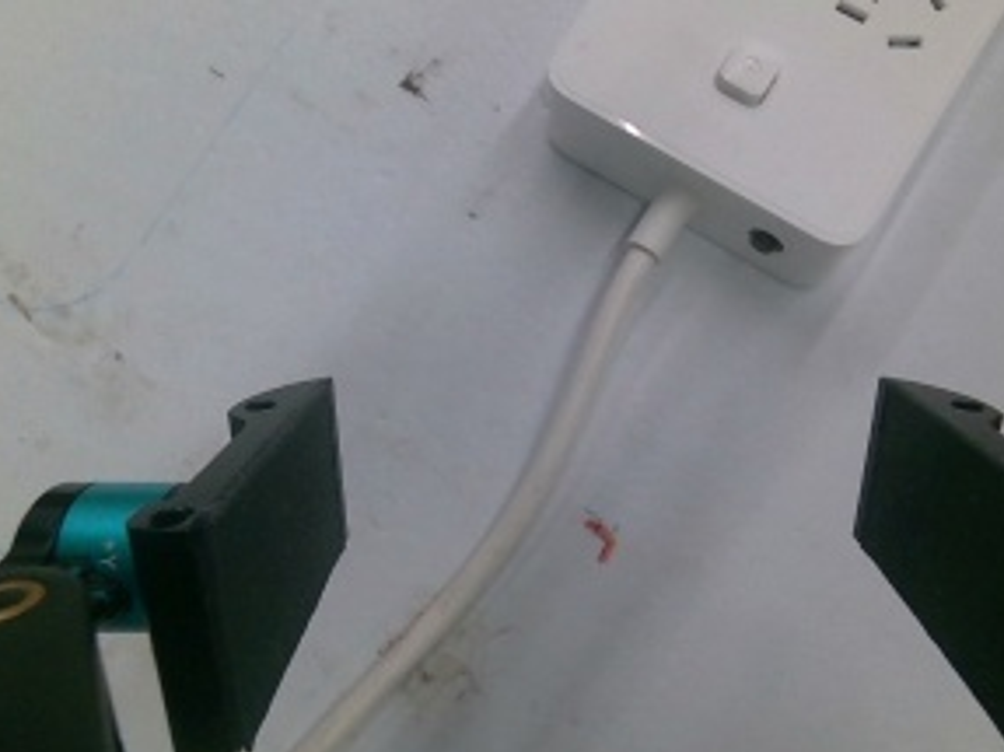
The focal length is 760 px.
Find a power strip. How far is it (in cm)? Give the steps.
Position in the image: (753, 103)
Edge pixels: (554, 141), (928, 141)
Apparent size = 928 - 554 = 374 px
True size: about 9.0 cm
Depth = focal length * true size / apparent size = 760 * 9.0 / 374 = 18.3 cm
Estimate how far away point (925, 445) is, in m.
0.096
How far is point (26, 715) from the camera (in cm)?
5.5
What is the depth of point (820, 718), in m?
0.183
